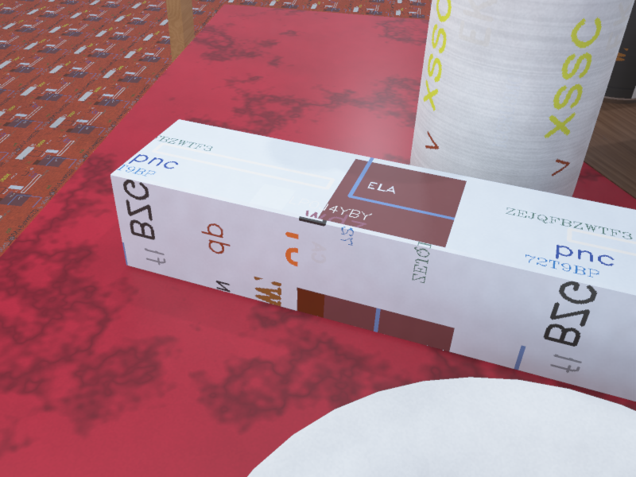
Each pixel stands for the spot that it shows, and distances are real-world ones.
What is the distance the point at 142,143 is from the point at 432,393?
19.7 cm

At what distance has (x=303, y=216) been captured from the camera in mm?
190

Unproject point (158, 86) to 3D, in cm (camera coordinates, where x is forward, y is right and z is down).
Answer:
(35.9, -8.9, -8.5)

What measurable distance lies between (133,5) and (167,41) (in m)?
0.570

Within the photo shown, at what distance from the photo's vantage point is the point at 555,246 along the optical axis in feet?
0.596

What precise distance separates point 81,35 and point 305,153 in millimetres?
2968

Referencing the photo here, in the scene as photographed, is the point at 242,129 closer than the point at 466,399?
No

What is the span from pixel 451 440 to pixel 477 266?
4.8 cm

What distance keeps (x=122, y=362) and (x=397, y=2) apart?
353.5cm

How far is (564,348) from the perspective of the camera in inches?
7.24

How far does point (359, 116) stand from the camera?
13.24 inches

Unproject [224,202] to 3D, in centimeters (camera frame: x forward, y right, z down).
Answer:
(19.7, -2.9, -1.1)

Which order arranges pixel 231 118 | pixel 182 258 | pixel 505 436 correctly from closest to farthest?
pixel 505 436, pixel 182 258, pixel 231 118

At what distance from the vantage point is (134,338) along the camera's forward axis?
200 millimetres

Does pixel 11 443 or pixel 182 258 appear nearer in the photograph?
pixel 11 443

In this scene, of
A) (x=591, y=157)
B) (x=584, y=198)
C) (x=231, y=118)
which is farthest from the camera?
(x=231, y=118)

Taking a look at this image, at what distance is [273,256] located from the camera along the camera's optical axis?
0.202m

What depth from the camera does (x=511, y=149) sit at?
0.222 meters

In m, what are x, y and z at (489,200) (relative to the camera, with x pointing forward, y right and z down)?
(0.200, 0.054, -0.012)

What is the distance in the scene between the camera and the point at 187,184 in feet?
0.663

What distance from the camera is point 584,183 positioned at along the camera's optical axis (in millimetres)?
288

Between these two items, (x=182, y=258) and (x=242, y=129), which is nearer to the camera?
(x=182, y=258)

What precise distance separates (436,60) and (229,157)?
81 mm
